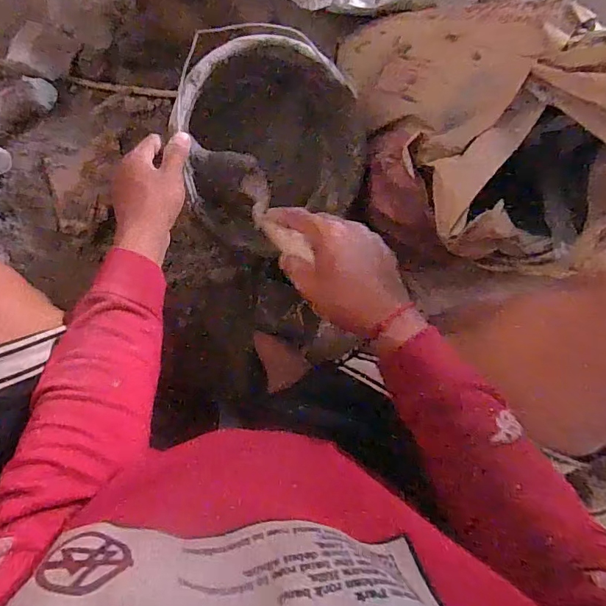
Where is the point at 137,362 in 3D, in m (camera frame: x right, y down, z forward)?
(-0.137, 0.046, 0.373)

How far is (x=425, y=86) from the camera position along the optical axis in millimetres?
525

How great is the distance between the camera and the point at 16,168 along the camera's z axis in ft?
1.853

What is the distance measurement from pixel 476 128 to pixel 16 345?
489 millimetres

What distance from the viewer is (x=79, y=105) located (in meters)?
0.559

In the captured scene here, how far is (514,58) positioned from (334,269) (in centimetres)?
30.2

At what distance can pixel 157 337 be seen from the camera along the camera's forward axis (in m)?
0.391

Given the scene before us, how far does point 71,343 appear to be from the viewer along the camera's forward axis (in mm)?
353

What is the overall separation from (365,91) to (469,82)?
12.9 centimetres

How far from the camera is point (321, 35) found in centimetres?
62.0

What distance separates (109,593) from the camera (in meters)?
0.230

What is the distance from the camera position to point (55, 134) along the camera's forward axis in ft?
1.836

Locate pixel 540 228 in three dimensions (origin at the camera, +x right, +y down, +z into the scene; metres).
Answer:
(0.281, -0.098, 0.599)

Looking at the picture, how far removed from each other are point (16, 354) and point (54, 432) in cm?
7.2

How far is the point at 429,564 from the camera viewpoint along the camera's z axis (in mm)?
281

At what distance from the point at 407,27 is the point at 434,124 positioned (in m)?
0.144

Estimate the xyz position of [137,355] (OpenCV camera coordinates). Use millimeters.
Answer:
(-139, 40, 374)

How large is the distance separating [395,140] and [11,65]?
0.491m
